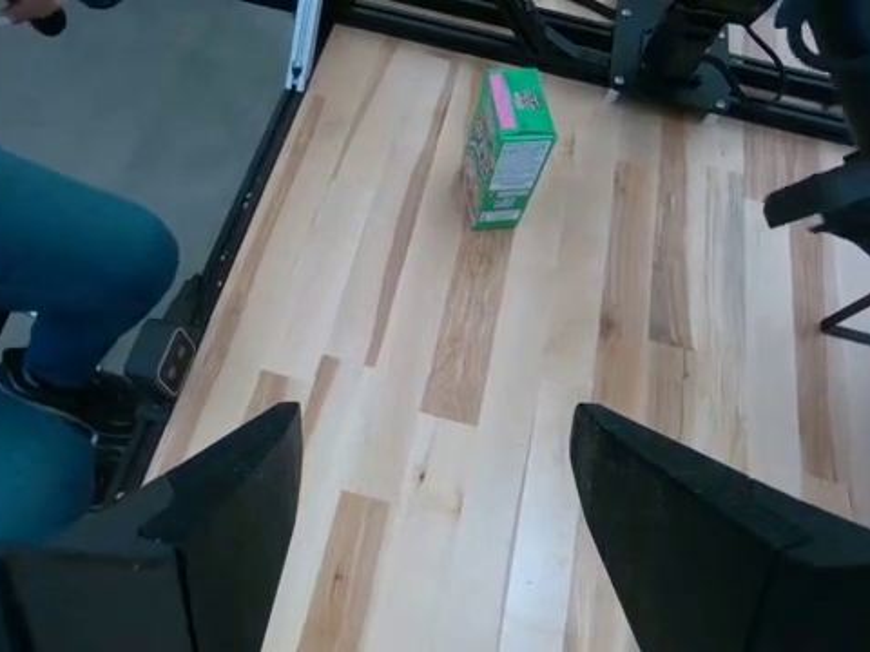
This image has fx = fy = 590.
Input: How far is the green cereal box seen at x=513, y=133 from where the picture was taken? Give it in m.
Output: Approx. 0.437m.
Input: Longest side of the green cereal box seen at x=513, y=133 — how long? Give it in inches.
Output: Approx. 5.4in.
